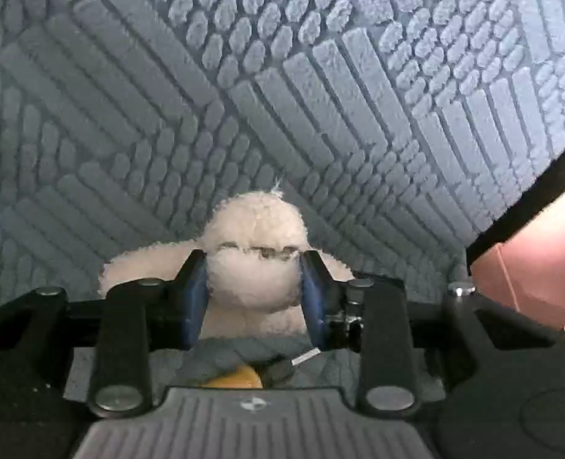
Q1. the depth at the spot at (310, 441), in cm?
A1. 5.8 centimeters.

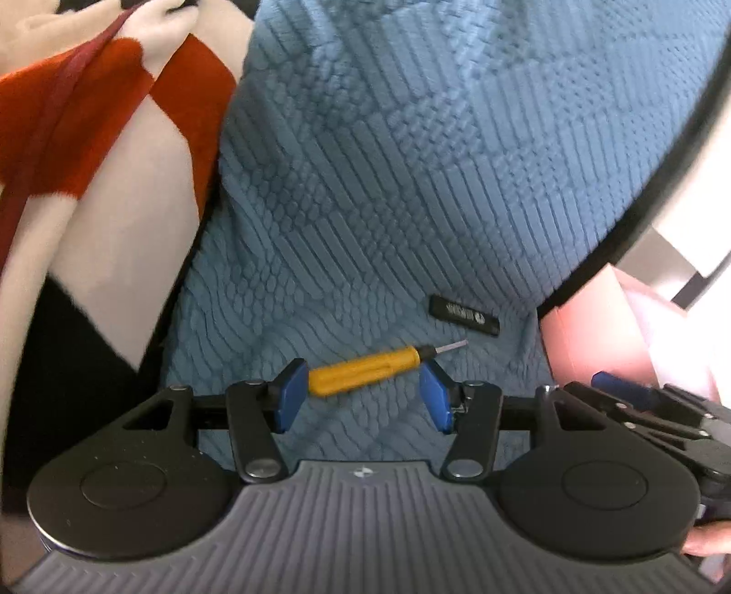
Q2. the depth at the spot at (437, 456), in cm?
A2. 23.8 centimeters.

